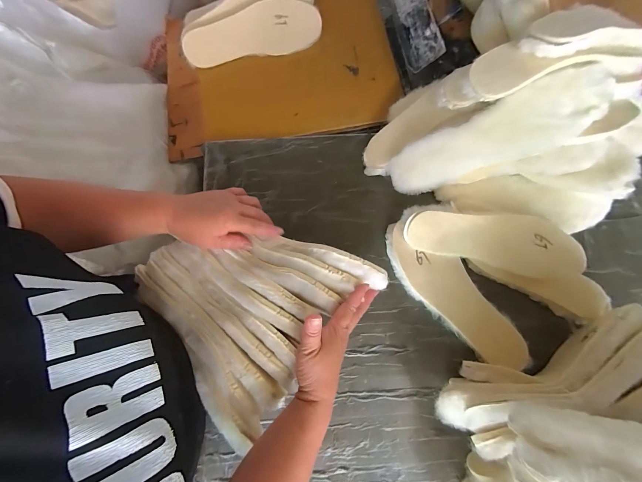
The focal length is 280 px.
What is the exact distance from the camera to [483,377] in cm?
38.5

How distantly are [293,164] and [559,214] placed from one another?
0.45 meters

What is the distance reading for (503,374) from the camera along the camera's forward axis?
1.248ft

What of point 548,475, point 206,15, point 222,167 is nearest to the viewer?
point 548,475

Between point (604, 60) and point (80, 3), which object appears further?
point (80, 3)

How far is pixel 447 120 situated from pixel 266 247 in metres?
0.34

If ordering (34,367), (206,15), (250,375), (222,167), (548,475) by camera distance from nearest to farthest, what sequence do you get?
(34,367) < (548,475) < (250,375) < (222,167) < (206,15)

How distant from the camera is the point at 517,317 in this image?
1.513 feet

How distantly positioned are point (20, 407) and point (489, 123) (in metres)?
0.52

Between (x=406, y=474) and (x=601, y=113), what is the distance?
1.843 feet

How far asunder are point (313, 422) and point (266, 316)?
132 millimetres

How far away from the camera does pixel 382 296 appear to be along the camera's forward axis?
47.2cm

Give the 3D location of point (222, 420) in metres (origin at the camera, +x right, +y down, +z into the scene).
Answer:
(-0.118, 0.215, 0.336)

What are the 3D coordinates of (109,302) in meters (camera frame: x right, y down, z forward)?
(-0.176, 0.051, 0.233)

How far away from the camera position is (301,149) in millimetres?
525

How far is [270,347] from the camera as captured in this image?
358 millimetres

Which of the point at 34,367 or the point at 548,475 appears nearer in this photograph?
the point at 34,367

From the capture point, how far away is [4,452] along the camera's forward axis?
5.81 inches

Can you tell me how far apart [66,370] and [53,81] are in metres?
0.46

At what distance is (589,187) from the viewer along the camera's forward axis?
0.41m

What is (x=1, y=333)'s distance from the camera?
16.4cm

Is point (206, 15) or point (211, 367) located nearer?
point (211, 367)

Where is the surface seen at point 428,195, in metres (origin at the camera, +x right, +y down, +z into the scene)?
(0.192, -0.081, 0.501)
